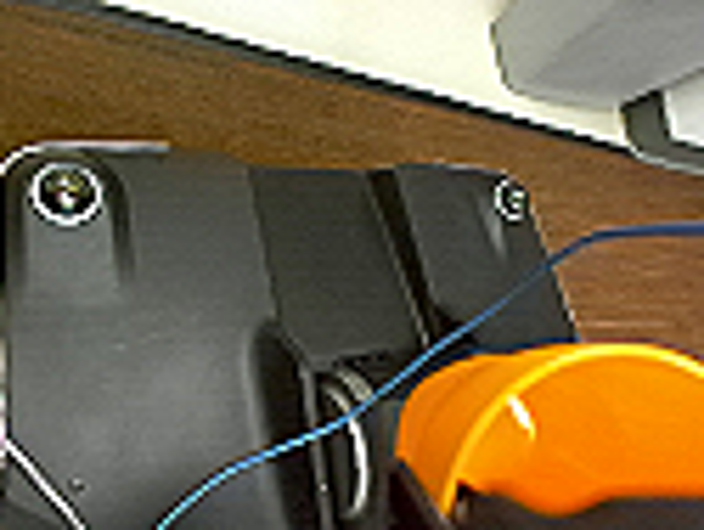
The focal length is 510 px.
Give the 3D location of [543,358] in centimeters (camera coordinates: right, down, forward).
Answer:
(5.4, 2.6, 14.7)

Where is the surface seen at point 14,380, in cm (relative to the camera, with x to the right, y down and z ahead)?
(-24.8, 8.5, 36.2)

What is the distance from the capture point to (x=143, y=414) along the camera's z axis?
1.296ft

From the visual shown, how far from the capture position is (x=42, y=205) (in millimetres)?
409

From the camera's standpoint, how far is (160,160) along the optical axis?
474 mm

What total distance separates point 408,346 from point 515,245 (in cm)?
22.5

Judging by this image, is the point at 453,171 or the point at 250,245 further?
the point at 453,171

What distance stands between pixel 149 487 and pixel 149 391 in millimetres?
71

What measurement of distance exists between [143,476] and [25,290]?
0.170 metres

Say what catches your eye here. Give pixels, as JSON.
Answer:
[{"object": "orange bowl", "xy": [588, 425]}]

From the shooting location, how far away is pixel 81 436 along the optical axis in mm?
371

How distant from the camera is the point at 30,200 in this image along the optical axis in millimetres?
407

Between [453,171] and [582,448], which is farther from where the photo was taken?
[453,171]

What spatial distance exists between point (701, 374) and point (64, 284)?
0.415m

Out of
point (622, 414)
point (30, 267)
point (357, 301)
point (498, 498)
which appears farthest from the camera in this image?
point (357, 301)

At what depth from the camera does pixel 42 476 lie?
349 millimetres

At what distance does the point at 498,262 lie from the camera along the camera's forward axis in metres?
0.662

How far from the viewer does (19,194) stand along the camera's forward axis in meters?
0.405
